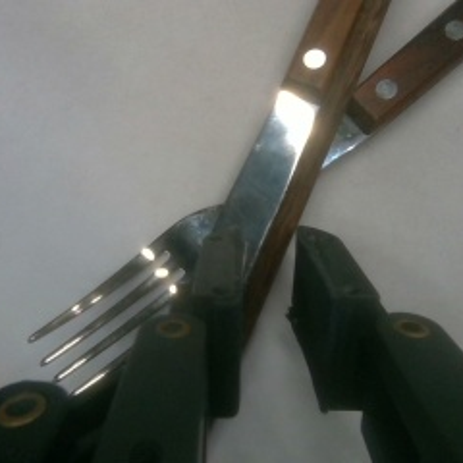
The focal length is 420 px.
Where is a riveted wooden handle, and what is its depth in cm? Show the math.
Position in the image: (379, 91)
Opposite edges: (418, 33), (451, 71)
Span in the image = sqrt((451 - 418)^2 + (71 - 33)^2) = 50 px
Physical span: about 1.4 cm
Distance = focal length * physical span / span in the image = 420 * 1.4 / 50 = 11.8 cm
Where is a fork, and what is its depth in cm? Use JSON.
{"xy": [139, 288], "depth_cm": 12.0}
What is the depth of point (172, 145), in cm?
12.7
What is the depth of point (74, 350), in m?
0.120
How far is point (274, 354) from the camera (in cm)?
11.7
